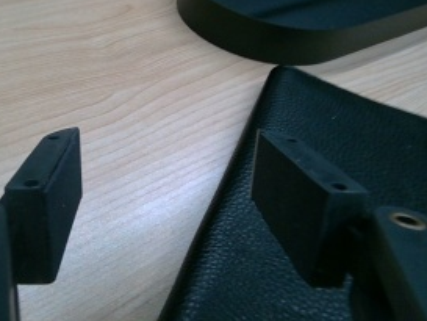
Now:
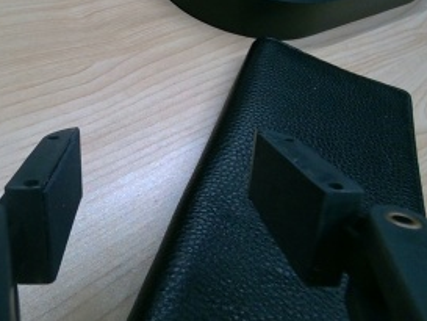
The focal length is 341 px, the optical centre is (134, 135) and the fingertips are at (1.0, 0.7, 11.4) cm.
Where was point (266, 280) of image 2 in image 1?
[281, 318]
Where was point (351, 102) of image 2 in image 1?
[371, 132]
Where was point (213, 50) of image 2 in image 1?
[232, 77]
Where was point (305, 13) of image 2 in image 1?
[324, 39]
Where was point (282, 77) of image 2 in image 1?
[300, 106]
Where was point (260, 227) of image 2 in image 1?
[275, 263]
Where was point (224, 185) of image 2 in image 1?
[240, 219]
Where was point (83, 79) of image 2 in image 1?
[104, 108]
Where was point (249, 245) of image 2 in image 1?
[264, 281]
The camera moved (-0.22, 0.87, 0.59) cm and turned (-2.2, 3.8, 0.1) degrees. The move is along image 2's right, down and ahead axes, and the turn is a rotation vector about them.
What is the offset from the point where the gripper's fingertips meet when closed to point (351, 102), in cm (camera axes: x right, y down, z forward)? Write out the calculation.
Same point in image 1: (371, 132)
Lens distortion: small
Without the rotation = (371, 132) rotated by (2.2, -3.8, -0.1) degrees = (339, 119)
Shift in y = 119 - 102 = 17 px
Pixels from centre = 119 - 135 = -16 px
Depth = (focal length * move down - pixels from centre * move ahead) / shift = (341 * 0.87 - (-16) * 0.59) / 17 = (296.67 - (-9.44)) / 17 = 306.11 / 17 = 18.0 cm
Right of the camera = (x - centre x) * depth / focal length = (351 - 134) * 18.0 / 341 = 11.5 cm
Down from the camera = (y - centre y) * depth / focal length = (102 - 135) * 18.0 / 341 = -1.7 cm
From the fingertips = (right, down, depth) - fingertips = (11.5, -1.7, 18.0) - (1.0, 0.7, 11.4) = (10.5, -2.4, 6.6) cm
If I closed now, would that point be between the fingertips? no
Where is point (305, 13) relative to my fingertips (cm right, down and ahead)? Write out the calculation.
Same point in image 1: (324, 39)
Lens distortion: small
Without the rotation = (324, 39) rotated by (2.2, -3.8, -0.1) degrees = (297, 28)
Shift in y = 28 - 13 = 15 px
Pixels from centre = 28 - 135 = -107 px
Depth = (focal length * move down - pixels from centre * move ahead) / shift = (341 * 0.87 - (-107) * 0.59) / 15 = (296.67 - (-63.13)) / 15 = 359.8 / 15 = 24.0 cm
Right of the camera: about 12.2 cm
Down from the camera: about -8.7 cm
From the fingertips = (right, down, depth) - fingertips = (12.2, -8.7, 24.0) - (1.0, 0.7, 11.4) = (11.2, -9.4, 12.6) cm
If I closed now, would that point be between the fingertips? no
